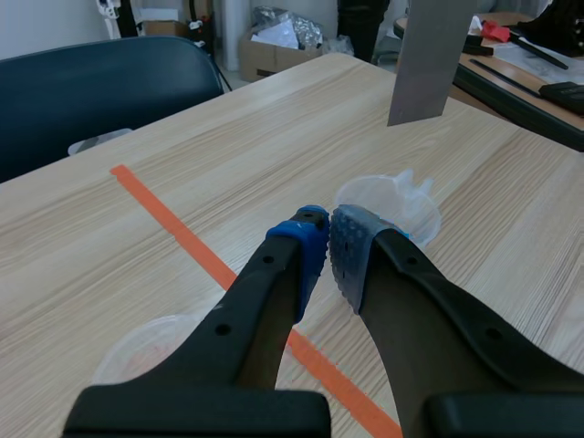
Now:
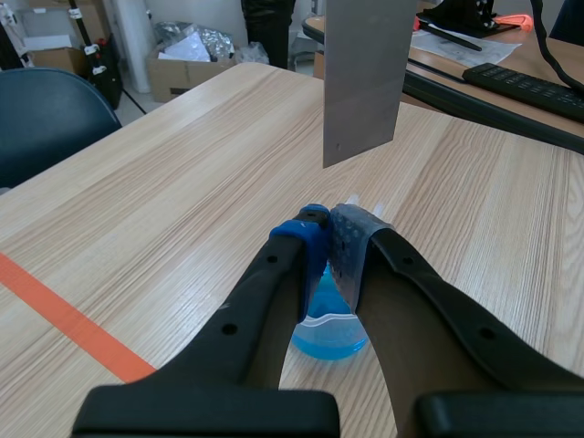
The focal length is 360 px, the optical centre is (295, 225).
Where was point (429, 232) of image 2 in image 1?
[471, 219]
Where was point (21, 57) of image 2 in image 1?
[137, 25]
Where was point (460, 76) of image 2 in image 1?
[537, 90]
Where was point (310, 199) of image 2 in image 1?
[372, 174]
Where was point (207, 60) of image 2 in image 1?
[295, 47]
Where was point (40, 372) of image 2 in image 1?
[154, 256]
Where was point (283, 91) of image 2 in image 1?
[365, 83]
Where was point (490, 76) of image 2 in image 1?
[568, 94]
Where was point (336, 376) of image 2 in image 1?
hidden
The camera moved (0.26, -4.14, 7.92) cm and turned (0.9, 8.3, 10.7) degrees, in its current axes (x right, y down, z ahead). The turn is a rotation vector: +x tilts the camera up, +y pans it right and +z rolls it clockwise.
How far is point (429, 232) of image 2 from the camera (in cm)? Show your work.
In image 1: (471, 219)
Lens distortion: small
Corrected for the turn = (471, 219) rotated by (-0.9, -8.3, -10.7) degrees = (407, 199)
Disparity in y = 199 - 232 = -33 px
Pixels from centre = 199 - 225 = -26 px
Depth = (focal length × move down - pixels from centre × move ahead) / disparity = (360 × (-4.14) - (-26) × 7.92) / (-33) = (-1490.4 - (-205.92)) / (-33) = -1284.48 / (-33) = 38.9 cm
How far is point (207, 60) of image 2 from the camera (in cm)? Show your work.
In image 1: (295, 47)
Lens distortion: small
Corrected for the turn = (295, 47) rotated by (-0.9, -8.3, -10.7) degrees = (210, 59)
Disparity in x = 210 - 207 = 3 px, too small to triangulate
Depth ≈ 200.5 cm
